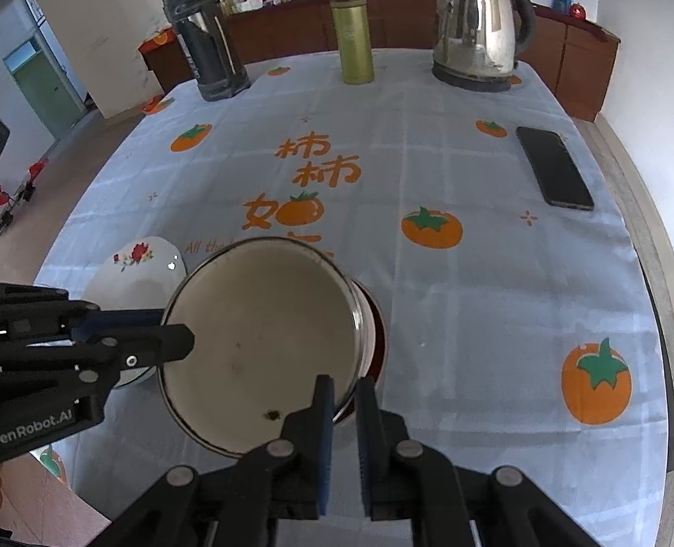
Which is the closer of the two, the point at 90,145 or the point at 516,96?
the point at 516,96

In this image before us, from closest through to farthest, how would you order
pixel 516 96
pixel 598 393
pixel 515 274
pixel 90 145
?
pixel 598 393, pixel 515 274, pixel 516 96, pixel 90 145

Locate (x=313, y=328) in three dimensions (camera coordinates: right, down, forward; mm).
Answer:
(-12, 30, 173)

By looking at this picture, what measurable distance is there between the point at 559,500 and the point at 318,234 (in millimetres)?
350

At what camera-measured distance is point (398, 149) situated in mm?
409

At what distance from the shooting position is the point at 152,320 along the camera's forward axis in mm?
153

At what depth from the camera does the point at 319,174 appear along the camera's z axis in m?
0.404

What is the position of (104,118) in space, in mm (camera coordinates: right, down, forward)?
(-3057, -2150, 3116)

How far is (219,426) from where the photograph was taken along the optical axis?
0.147 m

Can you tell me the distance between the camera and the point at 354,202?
36.4 centimetres

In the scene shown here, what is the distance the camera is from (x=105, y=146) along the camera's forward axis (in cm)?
276.1

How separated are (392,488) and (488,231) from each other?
0.306 m

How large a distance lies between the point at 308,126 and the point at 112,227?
36.2cm

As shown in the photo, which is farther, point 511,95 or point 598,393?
point 511,95

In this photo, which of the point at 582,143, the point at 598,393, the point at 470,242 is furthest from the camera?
the point at 582,143

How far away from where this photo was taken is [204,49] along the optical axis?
516 mm

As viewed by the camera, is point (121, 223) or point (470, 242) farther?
point (121, 223)

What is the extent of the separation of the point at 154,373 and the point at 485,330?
1.080 feet

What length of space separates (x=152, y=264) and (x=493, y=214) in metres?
0.390

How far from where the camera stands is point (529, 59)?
1.539 m

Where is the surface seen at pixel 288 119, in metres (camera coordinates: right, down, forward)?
(-0.082, -0.263, 0.502)

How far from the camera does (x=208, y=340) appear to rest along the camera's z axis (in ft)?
0.569

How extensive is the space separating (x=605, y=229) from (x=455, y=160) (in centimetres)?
21.4
